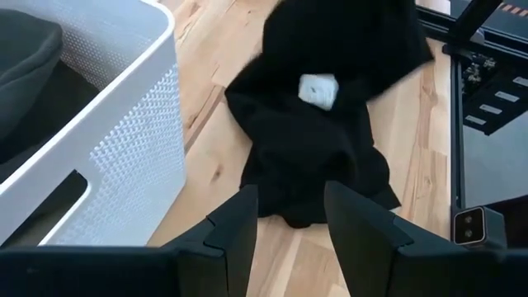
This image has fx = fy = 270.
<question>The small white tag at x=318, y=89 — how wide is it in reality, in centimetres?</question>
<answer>About 5.3 cm across.</answer>
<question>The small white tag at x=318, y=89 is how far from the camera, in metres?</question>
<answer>Maybe 0.373 m.</answer>
